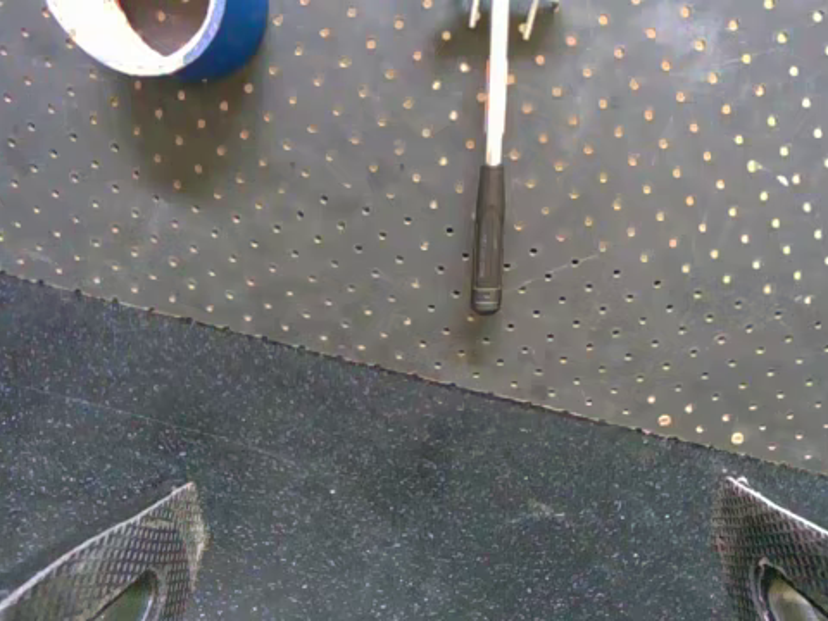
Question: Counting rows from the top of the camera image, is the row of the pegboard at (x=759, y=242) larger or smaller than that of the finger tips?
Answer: smaller

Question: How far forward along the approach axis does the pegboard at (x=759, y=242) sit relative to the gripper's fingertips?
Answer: 238 millimeters

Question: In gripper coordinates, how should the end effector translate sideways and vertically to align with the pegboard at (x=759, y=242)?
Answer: right: 170 millimeters and down: 44 millimeters

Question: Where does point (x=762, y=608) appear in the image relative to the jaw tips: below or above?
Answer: below

